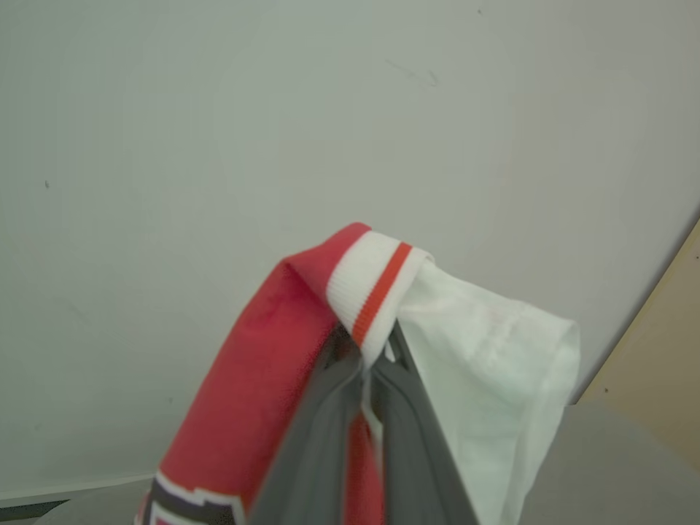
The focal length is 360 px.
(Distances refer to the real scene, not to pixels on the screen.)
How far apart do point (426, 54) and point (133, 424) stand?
666mm

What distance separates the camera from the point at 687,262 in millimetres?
666

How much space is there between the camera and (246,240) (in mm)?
474

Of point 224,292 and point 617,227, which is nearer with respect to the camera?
point 224,292

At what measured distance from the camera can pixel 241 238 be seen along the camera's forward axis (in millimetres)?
471

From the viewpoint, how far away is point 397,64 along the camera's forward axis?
1.410ft

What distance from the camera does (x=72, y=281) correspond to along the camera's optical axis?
0.44 m

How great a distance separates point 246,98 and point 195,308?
0.28m

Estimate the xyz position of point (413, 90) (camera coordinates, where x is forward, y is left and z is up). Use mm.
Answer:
(445, -78, 209)

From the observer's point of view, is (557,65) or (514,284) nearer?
(557,65)

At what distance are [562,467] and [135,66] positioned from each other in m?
0.73

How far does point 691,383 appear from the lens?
30.06 inches

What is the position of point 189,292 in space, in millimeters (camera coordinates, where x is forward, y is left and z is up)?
(485, 213, -41)

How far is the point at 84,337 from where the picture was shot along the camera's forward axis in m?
0.47

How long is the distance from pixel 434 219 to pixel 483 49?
0.22 m

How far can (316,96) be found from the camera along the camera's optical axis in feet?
1.39

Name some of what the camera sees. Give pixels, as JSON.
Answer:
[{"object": "red lettered jersey", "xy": [255, 408]}]

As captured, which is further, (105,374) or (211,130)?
(105,374)
